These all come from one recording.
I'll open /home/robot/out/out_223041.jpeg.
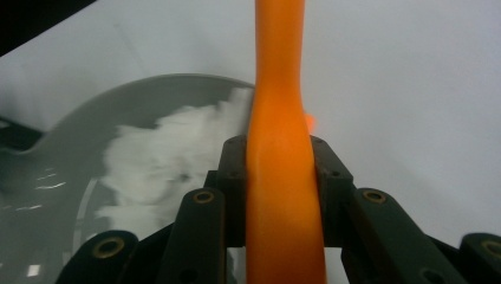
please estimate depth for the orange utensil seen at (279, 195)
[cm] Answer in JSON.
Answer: {"estimate_cm": 7.6}
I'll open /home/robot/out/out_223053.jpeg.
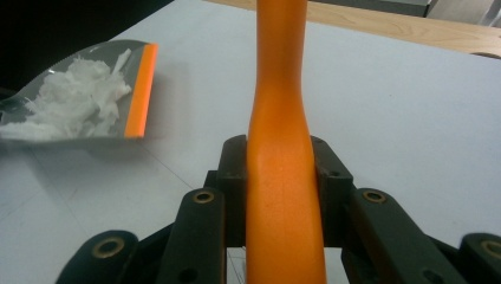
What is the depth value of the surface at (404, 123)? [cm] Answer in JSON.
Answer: {"estimate_cm": 24.1}
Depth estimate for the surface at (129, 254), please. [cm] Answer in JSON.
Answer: {"estimate_cm": 5.5}
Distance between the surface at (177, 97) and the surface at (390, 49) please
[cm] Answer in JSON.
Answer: {"estimate_cm": 27.2}
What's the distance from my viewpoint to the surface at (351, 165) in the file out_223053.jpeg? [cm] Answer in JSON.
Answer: {"estimate_cm": 22.3}
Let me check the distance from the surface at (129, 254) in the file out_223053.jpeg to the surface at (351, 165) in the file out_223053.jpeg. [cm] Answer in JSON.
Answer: {"estimate_cm": 20.3}
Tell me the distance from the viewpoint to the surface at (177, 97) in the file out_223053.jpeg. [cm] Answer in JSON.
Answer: {"estimate_cm": 33.2}
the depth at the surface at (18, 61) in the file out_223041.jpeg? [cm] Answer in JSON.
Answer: {"estimate_cm": 24.2}
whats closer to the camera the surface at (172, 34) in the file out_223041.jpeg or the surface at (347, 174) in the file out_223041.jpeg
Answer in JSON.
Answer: {"estimate": "surface at (347, 174) in the file out_223041.jpeg"}
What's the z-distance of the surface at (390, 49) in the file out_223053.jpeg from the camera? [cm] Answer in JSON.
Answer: {"estimate_cm": 31.3}
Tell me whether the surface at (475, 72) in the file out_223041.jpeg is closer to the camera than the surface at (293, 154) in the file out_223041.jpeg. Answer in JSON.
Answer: {"estimate": false}
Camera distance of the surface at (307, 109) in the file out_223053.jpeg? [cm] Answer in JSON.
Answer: {"estimate_cm": 27.5}
